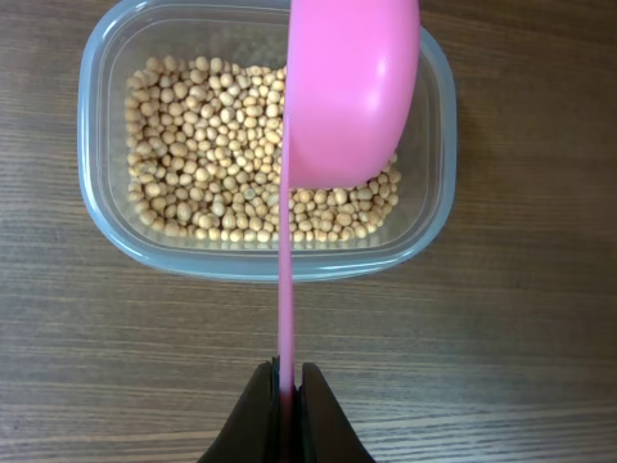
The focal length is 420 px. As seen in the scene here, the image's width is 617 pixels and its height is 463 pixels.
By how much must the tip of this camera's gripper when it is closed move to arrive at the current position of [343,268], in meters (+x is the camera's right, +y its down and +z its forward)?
(0.020, -0.018, 0.092)

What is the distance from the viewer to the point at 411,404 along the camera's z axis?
0.886 feet

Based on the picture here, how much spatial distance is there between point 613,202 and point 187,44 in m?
0.301

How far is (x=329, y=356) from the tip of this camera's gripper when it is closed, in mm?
169

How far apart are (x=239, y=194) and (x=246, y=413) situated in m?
0.163

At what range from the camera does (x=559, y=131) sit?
0.953ft

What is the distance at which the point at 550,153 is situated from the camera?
289 mm

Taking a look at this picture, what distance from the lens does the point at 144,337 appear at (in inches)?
9.14

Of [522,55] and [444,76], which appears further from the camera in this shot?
[522,55]

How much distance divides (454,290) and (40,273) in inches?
9.75

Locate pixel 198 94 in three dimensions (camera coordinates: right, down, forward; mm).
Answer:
(-55, -68, 204)

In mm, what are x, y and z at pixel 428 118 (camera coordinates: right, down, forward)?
(57, -53, 200)

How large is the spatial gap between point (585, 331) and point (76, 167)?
34.6cm

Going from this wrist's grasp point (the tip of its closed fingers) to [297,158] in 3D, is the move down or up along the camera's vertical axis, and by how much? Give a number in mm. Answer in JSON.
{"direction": "up", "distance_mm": 53}

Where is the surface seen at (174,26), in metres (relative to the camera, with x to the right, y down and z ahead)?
(-0.057, -0.087, 0.174)

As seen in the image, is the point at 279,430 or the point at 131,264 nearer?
the point at 279,430

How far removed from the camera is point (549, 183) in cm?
29.0

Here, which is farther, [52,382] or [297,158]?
[52,382]

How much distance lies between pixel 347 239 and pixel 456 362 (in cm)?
12.9

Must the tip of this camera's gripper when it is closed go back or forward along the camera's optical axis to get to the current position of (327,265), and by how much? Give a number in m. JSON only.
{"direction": "forward", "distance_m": 0.090}

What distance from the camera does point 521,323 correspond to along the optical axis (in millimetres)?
287

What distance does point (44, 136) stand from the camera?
0.715 feet

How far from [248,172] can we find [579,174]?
230mm

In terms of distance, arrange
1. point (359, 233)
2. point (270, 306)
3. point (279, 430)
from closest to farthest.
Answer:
1. point (279, 430)
2. point (359, 233)
3. point (270, 306)

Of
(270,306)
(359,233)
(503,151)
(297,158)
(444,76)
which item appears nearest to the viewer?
(297,158)

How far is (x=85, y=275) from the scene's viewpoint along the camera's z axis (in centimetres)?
22.4

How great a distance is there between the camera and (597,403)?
0.302m
